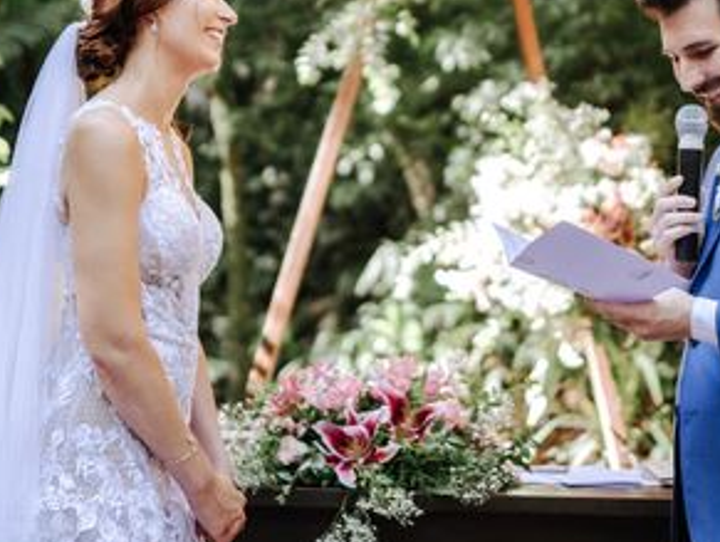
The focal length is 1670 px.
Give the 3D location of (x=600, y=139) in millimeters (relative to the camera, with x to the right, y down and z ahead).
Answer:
(832, -454, 5766)

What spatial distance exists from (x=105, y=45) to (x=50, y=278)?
42 cm

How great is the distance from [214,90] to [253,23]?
19.6 inches

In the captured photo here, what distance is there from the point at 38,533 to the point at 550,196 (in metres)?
3.21

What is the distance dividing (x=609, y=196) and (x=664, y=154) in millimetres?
1972

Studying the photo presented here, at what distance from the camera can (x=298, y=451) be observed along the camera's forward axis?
419 centimetres

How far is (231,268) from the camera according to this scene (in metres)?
9.54

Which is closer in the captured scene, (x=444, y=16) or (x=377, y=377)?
(x=377, y=377)

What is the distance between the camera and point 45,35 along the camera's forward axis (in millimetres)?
9474

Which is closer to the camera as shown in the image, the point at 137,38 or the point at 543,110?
the point at 137,38

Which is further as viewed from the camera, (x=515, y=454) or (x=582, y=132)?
(x=582, y=132)

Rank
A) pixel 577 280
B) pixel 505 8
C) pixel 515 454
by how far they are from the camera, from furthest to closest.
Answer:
pixel 505 8
pixel 515 454
pixel 577 280

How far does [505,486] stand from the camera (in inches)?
163

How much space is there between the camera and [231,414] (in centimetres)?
478

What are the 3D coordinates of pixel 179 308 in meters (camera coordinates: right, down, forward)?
(-0.31, 0.06, 2.92)

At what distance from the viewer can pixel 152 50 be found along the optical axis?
2900 millimetres

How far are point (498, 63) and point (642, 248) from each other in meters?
2.89

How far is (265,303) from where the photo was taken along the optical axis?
33.4 ft

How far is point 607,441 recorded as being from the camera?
571 cm

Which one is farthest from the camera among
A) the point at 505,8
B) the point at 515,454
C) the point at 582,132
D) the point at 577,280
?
the point at 505,8

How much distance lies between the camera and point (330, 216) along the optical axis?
9.80 metres

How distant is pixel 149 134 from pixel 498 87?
4285mm

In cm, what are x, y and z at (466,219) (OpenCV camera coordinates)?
(53, -26, 831)
